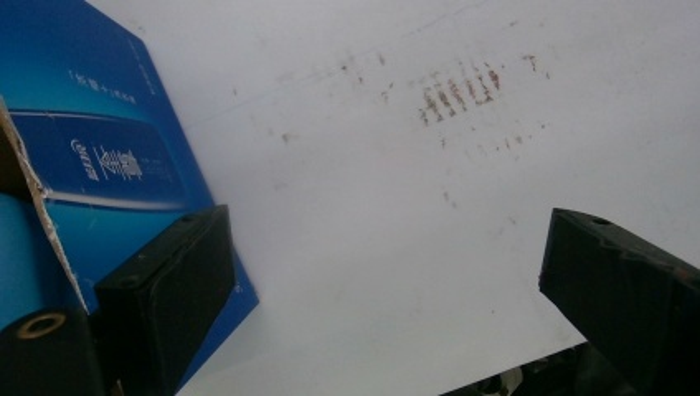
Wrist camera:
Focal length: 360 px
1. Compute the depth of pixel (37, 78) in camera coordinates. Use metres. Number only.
0.167
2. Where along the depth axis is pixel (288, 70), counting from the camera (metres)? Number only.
0.300
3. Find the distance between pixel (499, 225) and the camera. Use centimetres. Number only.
30.3
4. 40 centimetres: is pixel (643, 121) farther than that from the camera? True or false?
False
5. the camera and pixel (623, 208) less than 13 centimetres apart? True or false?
False
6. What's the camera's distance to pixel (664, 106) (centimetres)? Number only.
29.3
